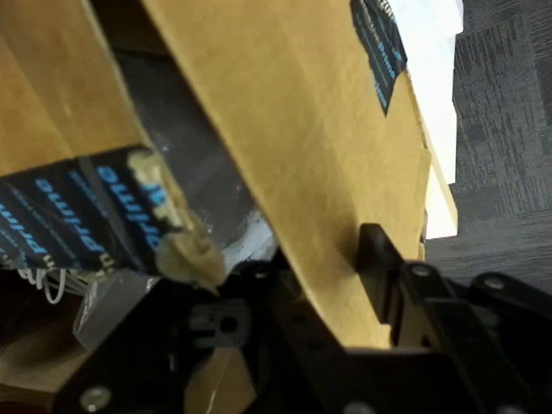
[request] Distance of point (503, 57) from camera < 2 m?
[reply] yes
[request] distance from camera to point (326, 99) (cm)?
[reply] 17.5 cm
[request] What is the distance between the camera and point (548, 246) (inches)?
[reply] 60.1 in
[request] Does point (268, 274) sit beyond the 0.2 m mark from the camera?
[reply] no
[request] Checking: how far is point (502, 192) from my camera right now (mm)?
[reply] 1443 mm
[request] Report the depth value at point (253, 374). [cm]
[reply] 11.3 cm
